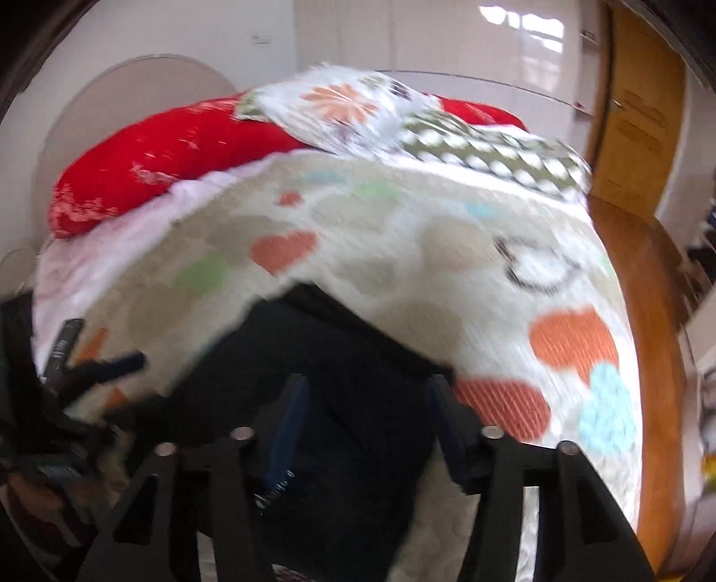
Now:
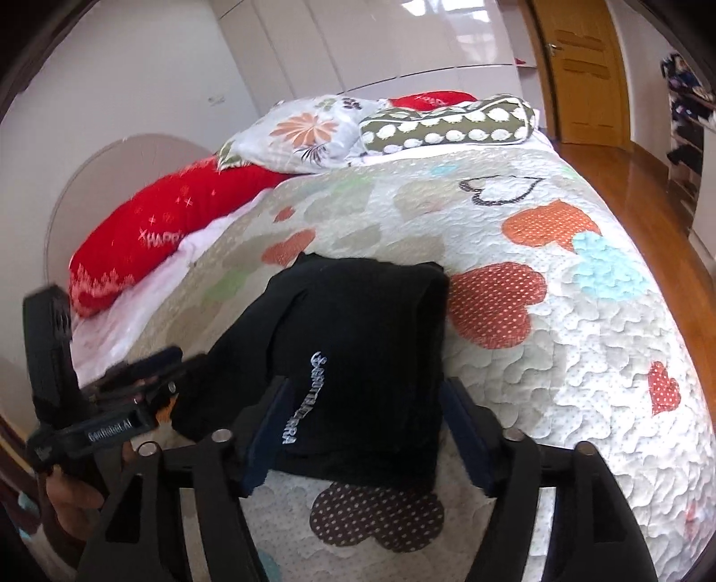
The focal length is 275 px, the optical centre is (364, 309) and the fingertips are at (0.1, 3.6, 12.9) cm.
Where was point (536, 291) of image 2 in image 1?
[537, 426]
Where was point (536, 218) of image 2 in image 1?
[564, 328]
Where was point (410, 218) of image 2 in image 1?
[432, 269]
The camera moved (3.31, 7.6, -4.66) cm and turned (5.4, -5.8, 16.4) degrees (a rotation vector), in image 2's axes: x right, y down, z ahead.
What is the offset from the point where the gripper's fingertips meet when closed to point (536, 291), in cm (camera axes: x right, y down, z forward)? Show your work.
Same point in image 1: (537, 426)
Lens distortion: too large to triangulate
Estimated depth ~ 19.3 cm
Right of the camera ~ 14.0 cm
Down from the camera ~ -1.4 cm
Offset = (right, down, depth) - fingertips = (14.0, -1.4, 19.3) - (0.1, 3.6, 12.9) = (13.9, -5.0, 6.4) cm
Between the fingers? no
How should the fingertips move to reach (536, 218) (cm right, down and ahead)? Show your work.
Same point in image 1: (564, 328)
Lens distortion: too large to triangulate
Estimated depth ~ 24.2 cm
Right of the camera ~ 18.4 cm
Down from the camera ~ -9.7 cm
Offset = (right, down, depth) - fingertips = (18.4, -9.7, 24.2) - (0.1, 3.6, 12.9) = (18.3, -13.3, 11.3) cm
Between the fingers? no
